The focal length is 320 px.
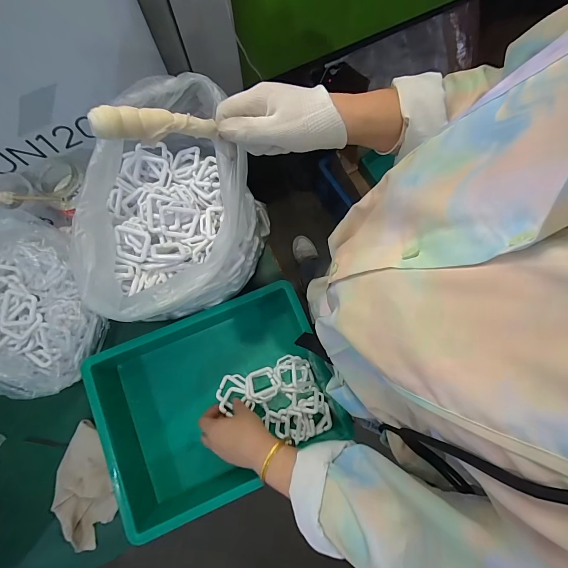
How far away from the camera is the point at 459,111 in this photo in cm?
31.1

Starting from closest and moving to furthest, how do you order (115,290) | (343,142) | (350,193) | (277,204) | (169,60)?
(343,142) → (115,290) → (169,60) → (350,193) → (277,204)

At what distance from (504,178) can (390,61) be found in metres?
1.41

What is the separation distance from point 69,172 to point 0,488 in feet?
1.75

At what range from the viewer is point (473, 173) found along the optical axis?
0.20 meters

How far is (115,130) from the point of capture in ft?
0.83

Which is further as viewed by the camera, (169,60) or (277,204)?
(277,204)

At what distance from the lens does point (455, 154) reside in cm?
20.7

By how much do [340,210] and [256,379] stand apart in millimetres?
1123

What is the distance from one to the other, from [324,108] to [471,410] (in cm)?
26.0

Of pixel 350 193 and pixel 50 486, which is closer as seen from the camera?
pixel 50 486

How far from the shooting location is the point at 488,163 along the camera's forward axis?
7.49 inches

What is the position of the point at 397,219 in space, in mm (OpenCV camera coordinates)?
(84, -47, 236)

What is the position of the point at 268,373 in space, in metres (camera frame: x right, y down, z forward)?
(-0.027, 0.153, 0.548)

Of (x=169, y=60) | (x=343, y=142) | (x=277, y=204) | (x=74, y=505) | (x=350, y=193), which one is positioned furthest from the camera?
(x=277, y=204)

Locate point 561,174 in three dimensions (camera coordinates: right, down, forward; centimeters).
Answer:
(13.8, -5.5, 15.9)

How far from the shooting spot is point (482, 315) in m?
0.17

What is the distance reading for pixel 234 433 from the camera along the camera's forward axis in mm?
435

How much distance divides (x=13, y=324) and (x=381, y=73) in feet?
4.78

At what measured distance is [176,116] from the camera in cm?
27.5

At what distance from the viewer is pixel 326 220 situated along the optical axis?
1494 mm

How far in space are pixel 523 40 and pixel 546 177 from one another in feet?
0.63

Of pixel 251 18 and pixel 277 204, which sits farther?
pixel 277 204
